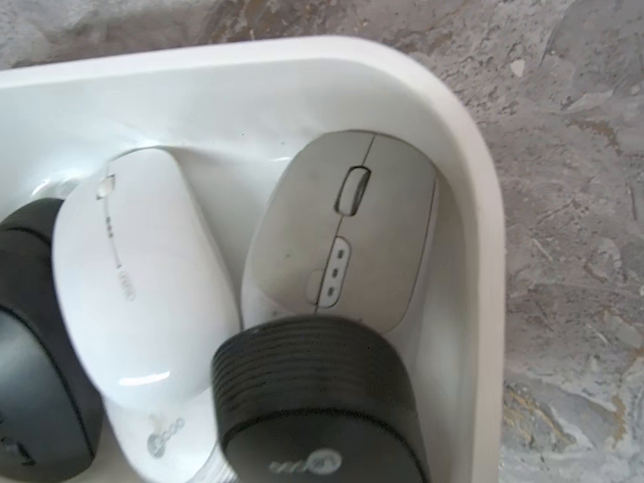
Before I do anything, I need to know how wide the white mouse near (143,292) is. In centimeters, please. 5.7 cm.
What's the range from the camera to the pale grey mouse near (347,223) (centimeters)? 15.1 cm.
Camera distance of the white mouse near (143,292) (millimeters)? 156 mm.
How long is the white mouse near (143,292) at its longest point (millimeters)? 116 mm.
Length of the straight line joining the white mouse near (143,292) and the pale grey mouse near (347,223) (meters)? 0.074 m.
